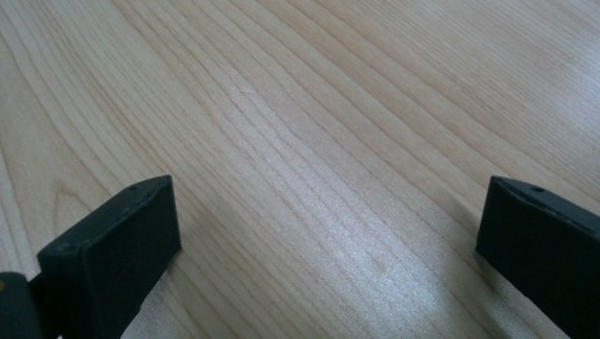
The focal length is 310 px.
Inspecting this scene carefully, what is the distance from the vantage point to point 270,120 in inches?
4.58

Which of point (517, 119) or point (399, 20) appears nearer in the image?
point (517, 119)

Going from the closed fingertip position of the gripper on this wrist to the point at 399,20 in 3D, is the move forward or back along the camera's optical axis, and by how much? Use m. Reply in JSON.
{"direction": "forward", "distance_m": 0.029}

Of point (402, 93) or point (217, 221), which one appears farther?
point (402, 93)

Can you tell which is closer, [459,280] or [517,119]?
[459,280]

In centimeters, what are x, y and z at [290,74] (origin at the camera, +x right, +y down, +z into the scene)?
(-0.4, -3.9, 12.7)

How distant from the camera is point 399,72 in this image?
12.7cm

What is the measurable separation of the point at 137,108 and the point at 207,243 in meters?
0.063

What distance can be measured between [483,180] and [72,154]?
0.477 feet

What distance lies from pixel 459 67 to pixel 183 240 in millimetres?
127

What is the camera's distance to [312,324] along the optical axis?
8.6 centimetres

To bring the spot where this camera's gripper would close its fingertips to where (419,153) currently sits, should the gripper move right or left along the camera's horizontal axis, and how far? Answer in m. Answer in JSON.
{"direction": "right", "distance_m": 0.034}

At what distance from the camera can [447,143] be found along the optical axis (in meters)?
0.112

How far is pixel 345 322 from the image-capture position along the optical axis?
8.7 cm

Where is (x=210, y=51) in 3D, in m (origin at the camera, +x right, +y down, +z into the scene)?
(-0.039, -0.051, 0.132)

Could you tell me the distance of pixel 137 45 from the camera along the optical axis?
0.134m

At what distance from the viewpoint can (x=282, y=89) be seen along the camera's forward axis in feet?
0.404

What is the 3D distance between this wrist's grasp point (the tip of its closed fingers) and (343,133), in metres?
0.021

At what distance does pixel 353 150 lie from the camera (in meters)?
0.111

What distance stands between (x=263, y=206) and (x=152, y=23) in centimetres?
10.5

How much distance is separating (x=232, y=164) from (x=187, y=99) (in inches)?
1.39

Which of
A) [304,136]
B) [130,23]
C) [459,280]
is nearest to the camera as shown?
[459,280]

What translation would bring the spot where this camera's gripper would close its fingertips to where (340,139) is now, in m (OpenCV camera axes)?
(0.006, -0.018, 0.000)

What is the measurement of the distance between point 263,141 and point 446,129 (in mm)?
68

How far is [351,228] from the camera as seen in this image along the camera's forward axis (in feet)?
0.323

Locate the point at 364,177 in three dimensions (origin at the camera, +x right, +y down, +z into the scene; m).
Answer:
(0.022, 0.003, 0.106)

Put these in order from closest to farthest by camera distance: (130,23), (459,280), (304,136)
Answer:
1. (459,280)
2. (304,136)
3. (130,23)
